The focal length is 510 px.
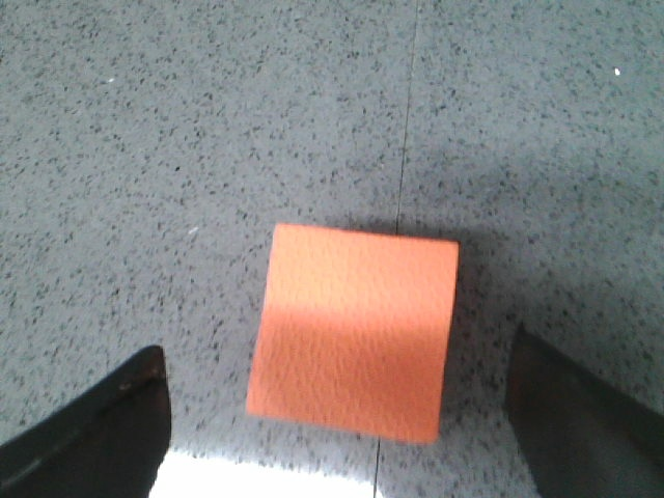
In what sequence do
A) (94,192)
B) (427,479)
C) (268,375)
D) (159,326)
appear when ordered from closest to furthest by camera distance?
(268,375) < (427,479) < (159,326) < (94,192)

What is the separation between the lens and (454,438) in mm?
204

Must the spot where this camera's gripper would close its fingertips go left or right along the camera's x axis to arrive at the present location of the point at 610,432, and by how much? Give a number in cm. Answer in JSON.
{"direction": "right", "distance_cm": 3.9}

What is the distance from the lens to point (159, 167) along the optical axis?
25.1 cm

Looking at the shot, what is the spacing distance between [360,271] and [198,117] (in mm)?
136

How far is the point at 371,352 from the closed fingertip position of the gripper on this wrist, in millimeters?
43

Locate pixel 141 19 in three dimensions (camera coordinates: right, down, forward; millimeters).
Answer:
(-99, -116, 273)

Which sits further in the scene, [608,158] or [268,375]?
[608,158]

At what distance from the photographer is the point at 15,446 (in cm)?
7.6

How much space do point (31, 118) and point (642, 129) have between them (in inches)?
11.56

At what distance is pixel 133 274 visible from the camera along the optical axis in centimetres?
24.0

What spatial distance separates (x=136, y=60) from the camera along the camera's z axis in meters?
0.267

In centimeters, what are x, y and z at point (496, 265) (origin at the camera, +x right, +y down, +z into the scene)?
(7.1, 1.2, 21.7)

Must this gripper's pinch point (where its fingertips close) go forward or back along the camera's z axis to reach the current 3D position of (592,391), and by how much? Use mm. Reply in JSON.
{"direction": "back", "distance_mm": 30}

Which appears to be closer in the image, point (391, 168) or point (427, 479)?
point (427, 479)

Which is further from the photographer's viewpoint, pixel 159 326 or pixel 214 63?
pixel 214 63

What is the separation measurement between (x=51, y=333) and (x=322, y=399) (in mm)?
151

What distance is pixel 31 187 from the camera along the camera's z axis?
258 millimetres

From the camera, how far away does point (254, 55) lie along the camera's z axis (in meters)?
0.258

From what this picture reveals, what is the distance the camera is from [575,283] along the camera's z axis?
0.692 feet

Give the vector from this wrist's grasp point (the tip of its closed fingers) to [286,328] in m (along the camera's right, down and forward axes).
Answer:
(-0.016, -0.003, 0.047)

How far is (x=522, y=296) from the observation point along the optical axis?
21.3 centimetres

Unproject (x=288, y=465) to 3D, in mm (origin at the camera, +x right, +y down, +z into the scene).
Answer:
(-16, 93, 210)

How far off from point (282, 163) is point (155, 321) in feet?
0.305

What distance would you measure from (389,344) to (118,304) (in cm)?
14.0

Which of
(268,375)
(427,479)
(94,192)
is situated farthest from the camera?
(94,192)

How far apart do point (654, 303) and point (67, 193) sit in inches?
10.52
